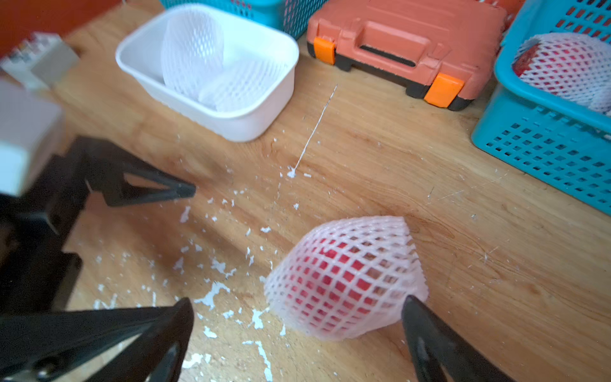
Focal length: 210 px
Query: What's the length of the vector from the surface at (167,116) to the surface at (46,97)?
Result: 219 millimeters
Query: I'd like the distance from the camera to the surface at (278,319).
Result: 211 millimeters
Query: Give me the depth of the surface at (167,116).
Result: 330 millimeters
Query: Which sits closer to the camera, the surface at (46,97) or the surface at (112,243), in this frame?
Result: The surface at (112,243)
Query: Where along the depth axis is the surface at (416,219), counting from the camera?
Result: 253 millimeters
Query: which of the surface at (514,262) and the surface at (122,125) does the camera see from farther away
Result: The surface at (122,125)
